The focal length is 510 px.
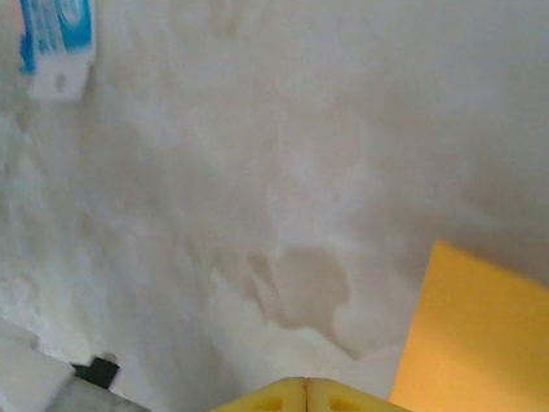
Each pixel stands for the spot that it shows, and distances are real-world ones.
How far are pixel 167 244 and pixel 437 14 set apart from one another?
0.131m

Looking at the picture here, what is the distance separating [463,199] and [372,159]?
2.4cm

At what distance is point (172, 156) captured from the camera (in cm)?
18.1

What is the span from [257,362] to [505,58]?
0.382 ft

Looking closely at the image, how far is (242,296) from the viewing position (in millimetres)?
163

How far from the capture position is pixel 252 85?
0.469 ft

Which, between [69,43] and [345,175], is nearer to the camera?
[345,175]

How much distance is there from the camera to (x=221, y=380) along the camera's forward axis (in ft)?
0.596

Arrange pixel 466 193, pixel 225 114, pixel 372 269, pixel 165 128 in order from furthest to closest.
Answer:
pixel 165 128, pixel 225 114, pixel 372 269, pixel 466 193

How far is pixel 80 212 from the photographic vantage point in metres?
0.255

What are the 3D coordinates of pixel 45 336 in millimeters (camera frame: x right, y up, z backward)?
(-149, -85, -337)

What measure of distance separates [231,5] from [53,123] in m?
0.155

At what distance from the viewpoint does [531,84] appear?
0.087 meters

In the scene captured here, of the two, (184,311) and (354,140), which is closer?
(354,140)

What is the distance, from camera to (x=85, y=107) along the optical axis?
0.229 metres

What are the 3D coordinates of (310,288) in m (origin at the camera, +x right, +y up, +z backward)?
(0.010, -0.023, -0.138)

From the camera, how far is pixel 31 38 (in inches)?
10.03

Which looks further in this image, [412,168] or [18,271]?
[18,271]

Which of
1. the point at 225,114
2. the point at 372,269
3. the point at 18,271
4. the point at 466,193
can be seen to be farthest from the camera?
the point at 18,271

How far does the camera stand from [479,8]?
9.2 cm

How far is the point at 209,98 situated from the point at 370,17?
64 mm

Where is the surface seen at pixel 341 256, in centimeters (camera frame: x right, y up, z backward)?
(1.7, -1.3, -12.8)

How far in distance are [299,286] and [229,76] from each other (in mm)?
64
